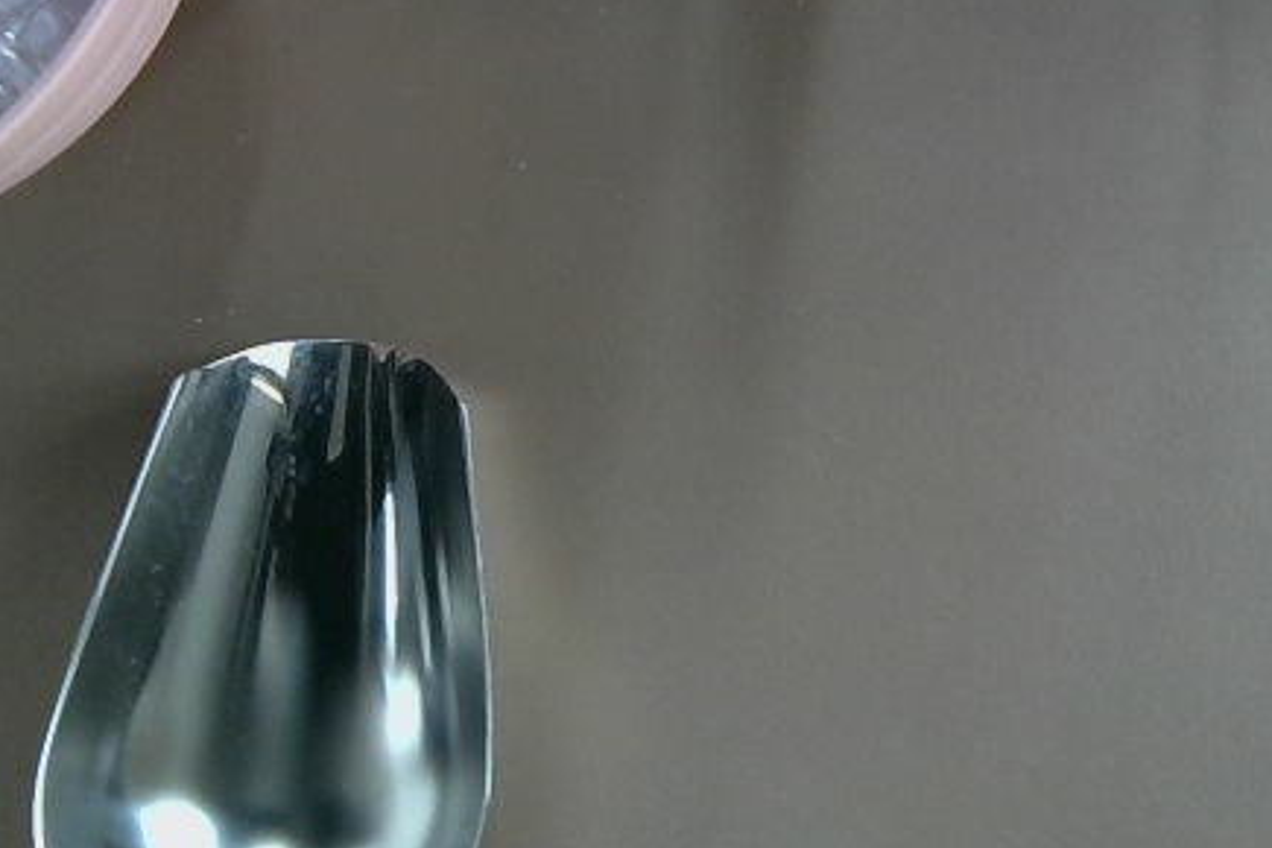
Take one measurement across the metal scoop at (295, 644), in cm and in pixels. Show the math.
Physical size ≈ 8.9 cm
Endpoints: (77, 644), (483, 644)
Apparent size = 483 − 77 = 406 px
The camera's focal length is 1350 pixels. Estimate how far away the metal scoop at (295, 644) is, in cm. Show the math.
Distance from the camera = focal length × physical size / apparent size = 1350 × 8.9 / 406 = 29.6 cm
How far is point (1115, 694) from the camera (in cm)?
33.2
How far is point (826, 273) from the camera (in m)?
0.34
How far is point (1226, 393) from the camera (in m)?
0.34
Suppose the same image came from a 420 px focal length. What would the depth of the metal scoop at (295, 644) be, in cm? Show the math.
Distance from the camera = focal length × physical size / apparent size = 420 × 8.9 / 406 = 9.2 cm
